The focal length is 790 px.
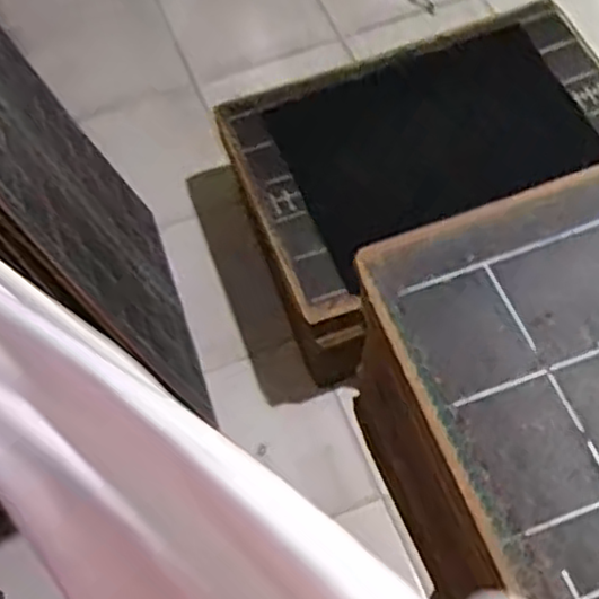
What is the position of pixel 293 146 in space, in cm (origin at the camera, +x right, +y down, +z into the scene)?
(-0.4, -30.5, 169.5)

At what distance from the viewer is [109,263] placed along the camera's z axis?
1.414 m

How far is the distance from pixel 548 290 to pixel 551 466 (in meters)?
0.142

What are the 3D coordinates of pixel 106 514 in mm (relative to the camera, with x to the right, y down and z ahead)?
(-90, 103, 370)

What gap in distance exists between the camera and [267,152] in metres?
1.725

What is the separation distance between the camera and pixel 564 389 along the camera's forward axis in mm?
520

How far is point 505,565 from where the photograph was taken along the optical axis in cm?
45.5

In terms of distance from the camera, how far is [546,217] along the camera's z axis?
60.8 centimetres

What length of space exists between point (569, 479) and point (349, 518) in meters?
1.058

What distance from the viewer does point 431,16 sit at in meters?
2.282

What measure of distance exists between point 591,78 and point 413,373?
1385mm

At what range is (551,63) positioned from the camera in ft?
5.658

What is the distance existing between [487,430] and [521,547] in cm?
8.3

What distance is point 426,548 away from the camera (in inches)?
23.62

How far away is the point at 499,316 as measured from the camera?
560 mm

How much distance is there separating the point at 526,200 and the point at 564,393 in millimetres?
175

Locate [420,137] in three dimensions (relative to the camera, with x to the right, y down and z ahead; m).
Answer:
(0.260, -0.332, 1.711)

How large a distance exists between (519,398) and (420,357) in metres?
0.075
